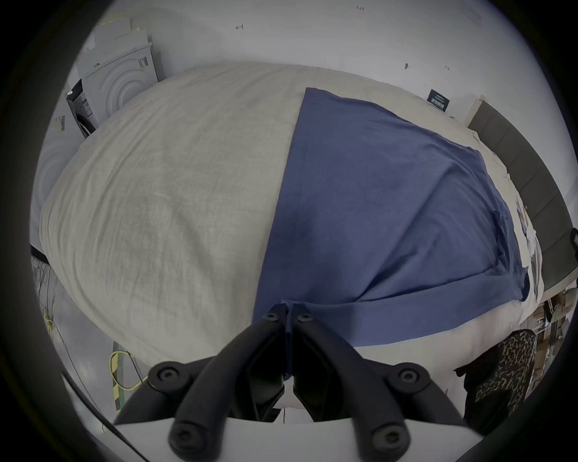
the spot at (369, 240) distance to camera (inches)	6
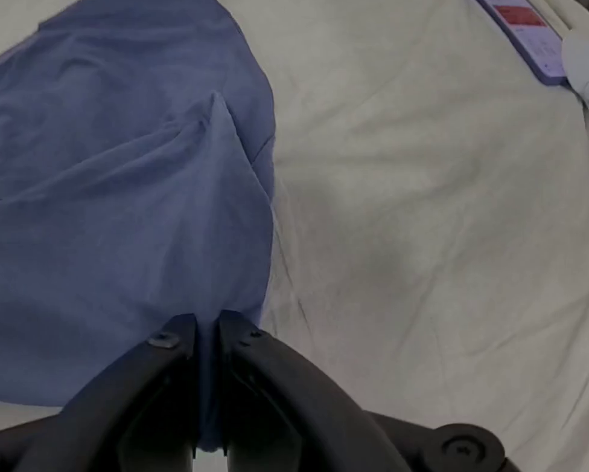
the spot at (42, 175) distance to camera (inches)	7
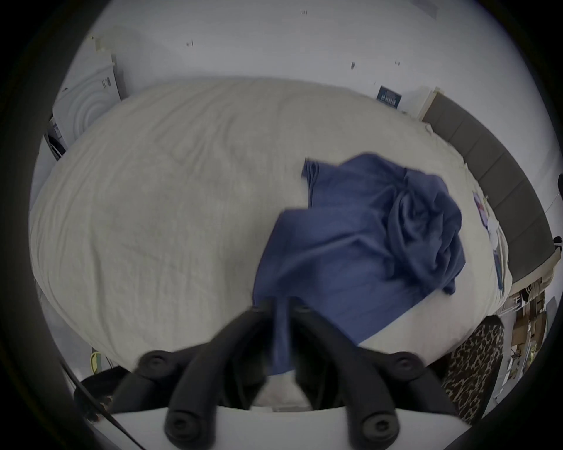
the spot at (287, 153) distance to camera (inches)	10
